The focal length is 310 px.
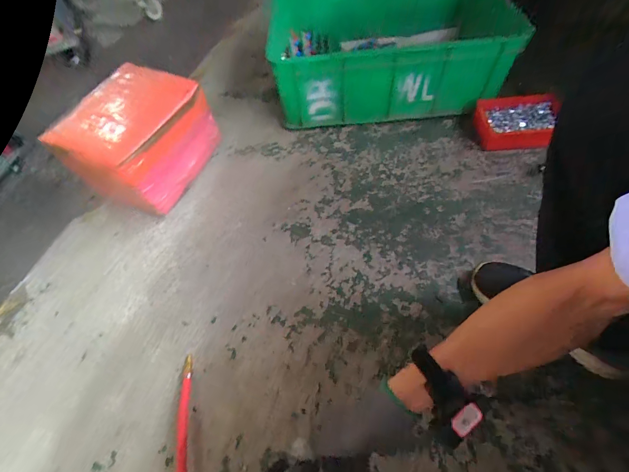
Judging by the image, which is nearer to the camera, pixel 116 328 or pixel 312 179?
pixel 116 328

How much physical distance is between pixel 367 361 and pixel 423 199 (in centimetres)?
40.8

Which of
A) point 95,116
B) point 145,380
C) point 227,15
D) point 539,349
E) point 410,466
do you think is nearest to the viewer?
point 539,349

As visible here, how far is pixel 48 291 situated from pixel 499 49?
47.65 inches

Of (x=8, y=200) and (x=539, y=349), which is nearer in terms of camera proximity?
(x=539, y=349)

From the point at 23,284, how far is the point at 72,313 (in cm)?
16.1

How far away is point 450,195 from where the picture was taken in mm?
757

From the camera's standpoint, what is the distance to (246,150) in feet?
2.905

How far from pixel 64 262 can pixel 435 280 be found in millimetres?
844

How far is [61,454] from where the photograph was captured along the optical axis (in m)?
0.531

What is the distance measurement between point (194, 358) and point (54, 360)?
28.7 centimetres

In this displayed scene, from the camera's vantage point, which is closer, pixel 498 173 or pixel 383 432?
pixel 383 432

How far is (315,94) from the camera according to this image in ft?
2.772

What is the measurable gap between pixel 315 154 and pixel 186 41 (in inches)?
32.42

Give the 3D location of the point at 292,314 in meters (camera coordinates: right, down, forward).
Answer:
(-0.044, 0.159, 0.621)

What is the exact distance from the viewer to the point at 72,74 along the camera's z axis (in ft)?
3.842

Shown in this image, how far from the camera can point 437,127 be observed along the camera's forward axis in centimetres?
90.3

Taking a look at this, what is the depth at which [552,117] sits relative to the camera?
0.831 metres

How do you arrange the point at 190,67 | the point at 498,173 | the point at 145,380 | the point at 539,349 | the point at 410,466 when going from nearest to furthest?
the point at 539,349 < the point at 410,466 < the point at 145,380 < the point at 498,173 < the point at 190,67

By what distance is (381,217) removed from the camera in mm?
726

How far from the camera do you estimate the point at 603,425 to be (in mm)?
476

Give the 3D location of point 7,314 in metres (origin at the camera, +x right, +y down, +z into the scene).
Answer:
(-0.673, 0.172, 0.672)

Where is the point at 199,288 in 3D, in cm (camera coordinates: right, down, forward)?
(-24.8, 11.4, 66.5)
